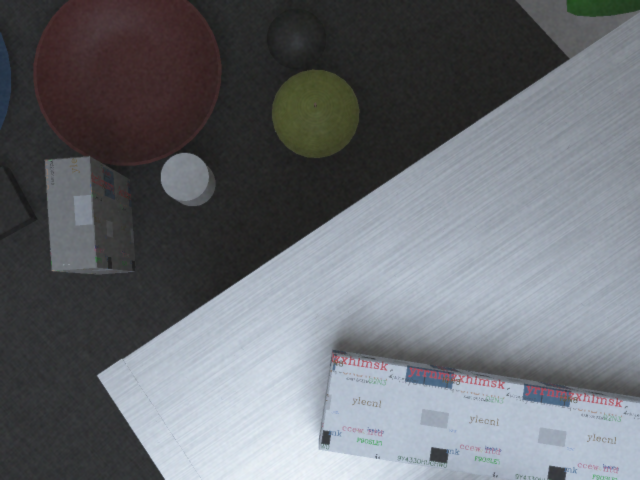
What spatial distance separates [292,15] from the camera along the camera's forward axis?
89.4 centimetres

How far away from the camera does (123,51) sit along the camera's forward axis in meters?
0.940

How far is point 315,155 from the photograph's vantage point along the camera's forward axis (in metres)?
0.893

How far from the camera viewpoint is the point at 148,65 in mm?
939

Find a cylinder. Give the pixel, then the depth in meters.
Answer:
(188, 179), 0.881 meters

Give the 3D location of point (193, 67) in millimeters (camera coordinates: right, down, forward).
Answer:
(-123, -168, 933)

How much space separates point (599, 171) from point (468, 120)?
0.434m

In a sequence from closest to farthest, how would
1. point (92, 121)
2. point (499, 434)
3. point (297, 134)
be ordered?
point (499, 434), point (297, 134), point (92, 121)

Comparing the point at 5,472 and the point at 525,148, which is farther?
the point at 5,472

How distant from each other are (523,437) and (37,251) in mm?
603

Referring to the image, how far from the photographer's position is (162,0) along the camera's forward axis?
3.028 ft

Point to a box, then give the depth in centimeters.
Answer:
[89,217], 77.1 centimeters

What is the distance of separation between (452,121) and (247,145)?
0.664 ft

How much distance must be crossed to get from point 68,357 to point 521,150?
0.567 metres

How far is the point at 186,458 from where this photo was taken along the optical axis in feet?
1.657

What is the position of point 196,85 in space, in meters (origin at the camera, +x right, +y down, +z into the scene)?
(-0.120, -0.150, 0.931)

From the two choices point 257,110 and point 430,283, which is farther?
point 257,110

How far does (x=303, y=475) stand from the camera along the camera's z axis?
50.5 cm

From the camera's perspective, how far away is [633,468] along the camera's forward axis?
469mm
